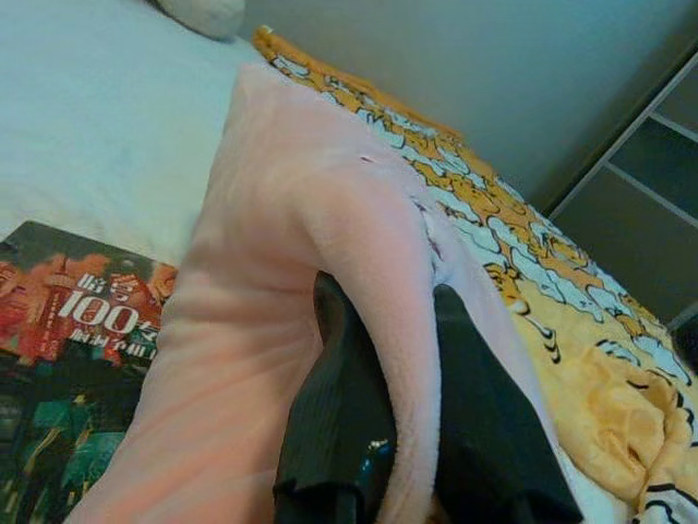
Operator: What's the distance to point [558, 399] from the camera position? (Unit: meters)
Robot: It's about 0.472 m away.
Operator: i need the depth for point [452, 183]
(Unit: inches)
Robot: The depth is 38.1 in.
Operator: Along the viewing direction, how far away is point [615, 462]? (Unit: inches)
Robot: 17.7 in or so.
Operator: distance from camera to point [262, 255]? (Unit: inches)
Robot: The camera is 5.4 in from point [262, 255].
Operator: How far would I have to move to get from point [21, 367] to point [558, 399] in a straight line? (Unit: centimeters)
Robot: Somewhere around 47.1 cm.
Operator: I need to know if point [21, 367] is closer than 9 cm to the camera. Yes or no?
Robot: No
